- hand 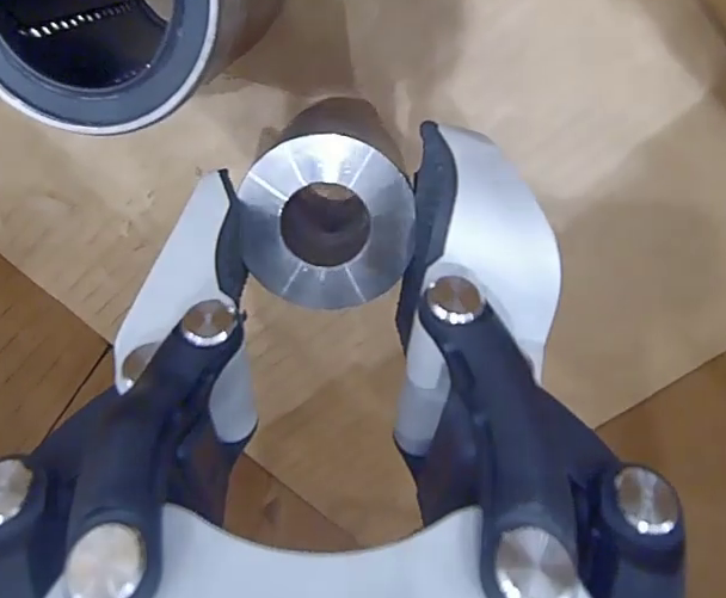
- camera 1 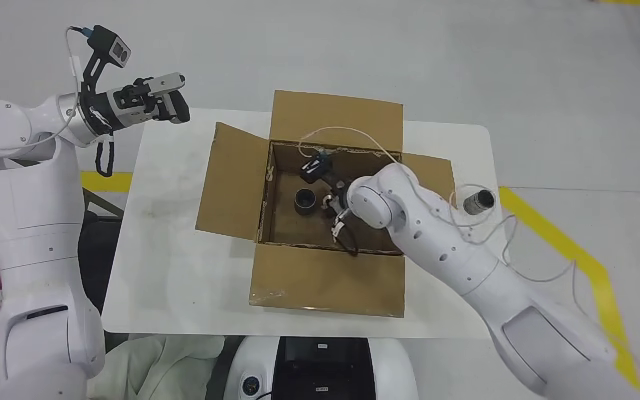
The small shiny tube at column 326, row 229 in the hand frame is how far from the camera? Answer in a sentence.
In camera coordinates, the small shiny tube at column 326, row 229 in the hand frame has a depth of 114 millimeters.
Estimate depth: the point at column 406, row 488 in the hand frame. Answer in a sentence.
Seen from the camera, the point at column 406, row 488 in the hand frame lies at a depth of 244 millimeters.
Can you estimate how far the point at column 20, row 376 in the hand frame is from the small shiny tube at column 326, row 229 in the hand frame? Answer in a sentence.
A string stretched from the small shiny tube at column 326, row 229 in the hand frame to the point at column 20, row 376 in the hand frame would measure 126 millimeters.
